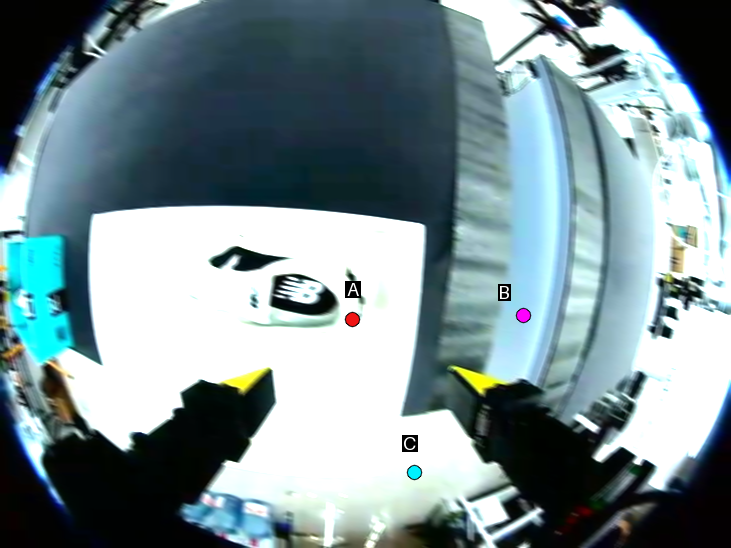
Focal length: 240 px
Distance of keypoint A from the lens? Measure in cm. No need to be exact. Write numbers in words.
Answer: Twenty-four centimetres.
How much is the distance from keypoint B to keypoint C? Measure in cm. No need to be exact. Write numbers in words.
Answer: Forty-four centimetres.
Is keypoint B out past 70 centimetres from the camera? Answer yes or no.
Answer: No.
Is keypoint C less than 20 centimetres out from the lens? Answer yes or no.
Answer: No.
